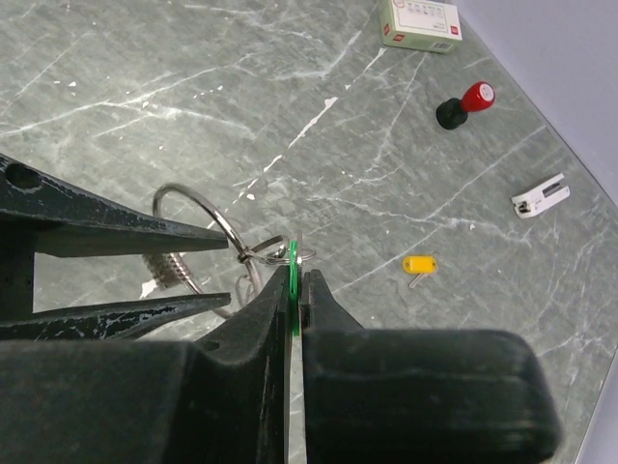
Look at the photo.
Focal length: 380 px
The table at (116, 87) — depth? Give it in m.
~0.386 meters
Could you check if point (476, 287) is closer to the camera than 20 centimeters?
no
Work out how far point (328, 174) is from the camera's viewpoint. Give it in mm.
~462 millimeters
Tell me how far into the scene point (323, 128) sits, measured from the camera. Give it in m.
~0.469 meters
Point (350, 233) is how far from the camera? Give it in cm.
~46.1 centimeters
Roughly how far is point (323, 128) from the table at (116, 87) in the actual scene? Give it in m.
~0.230 meters
